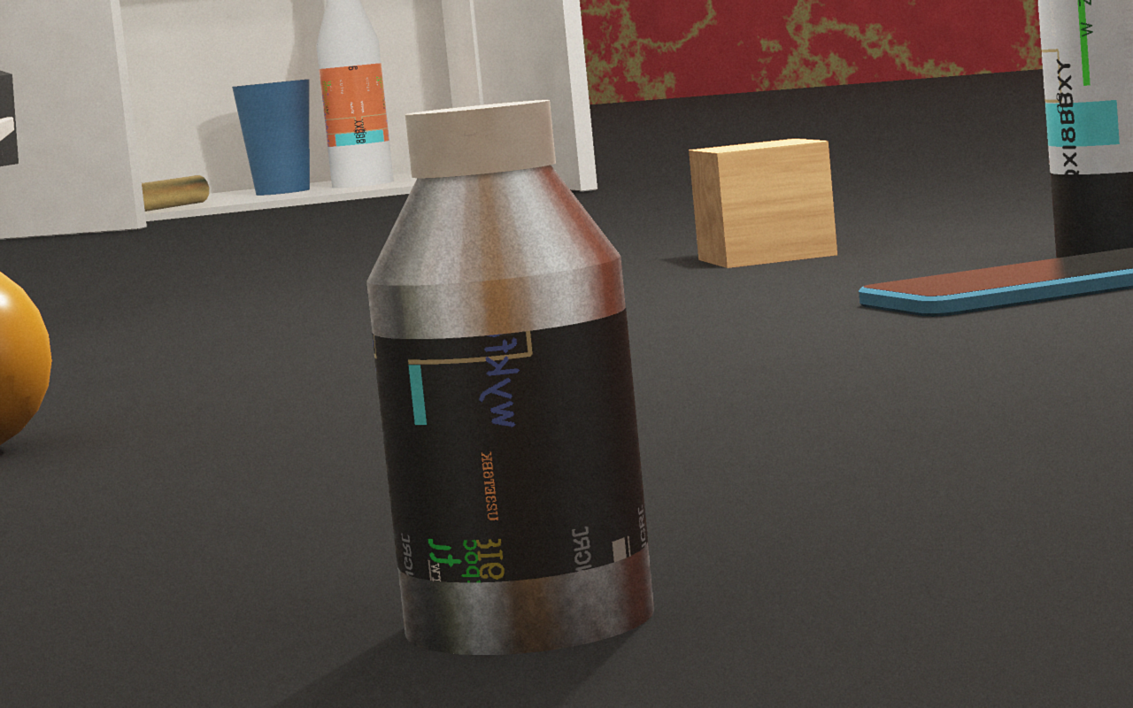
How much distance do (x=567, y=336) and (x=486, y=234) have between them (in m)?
0.03

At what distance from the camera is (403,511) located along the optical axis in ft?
1.56

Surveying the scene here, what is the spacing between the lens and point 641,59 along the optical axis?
15.074 ft

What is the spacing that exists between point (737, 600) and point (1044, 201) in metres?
0.95

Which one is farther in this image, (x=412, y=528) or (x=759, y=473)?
(x=759, y=473)

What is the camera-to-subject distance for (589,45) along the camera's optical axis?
466.3 cm

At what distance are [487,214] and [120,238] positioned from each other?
148.2 cm

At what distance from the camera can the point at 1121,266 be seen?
953mm

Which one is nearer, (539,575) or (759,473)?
(539,575)

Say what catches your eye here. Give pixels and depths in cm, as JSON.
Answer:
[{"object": "bottle", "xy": [506, 396], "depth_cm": 45.9}]

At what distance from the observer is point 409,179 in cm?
227.3

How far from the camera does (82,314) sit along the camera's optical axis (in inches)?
50.23

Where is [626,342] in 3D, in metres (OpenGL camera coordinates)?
(0.012, 0.002, -0.478)

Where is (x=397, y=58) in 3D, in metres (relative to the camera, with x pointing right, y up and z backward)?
(-0.174, 0.305, -2.393)

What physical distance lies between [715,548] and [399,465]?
10.1 cm

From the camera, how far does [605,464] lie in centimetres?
46.9

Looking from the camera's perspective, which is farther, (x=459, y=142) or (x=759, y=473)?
(x=759, y=473)

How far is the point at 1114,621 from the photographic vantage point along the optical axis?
44.7 cm
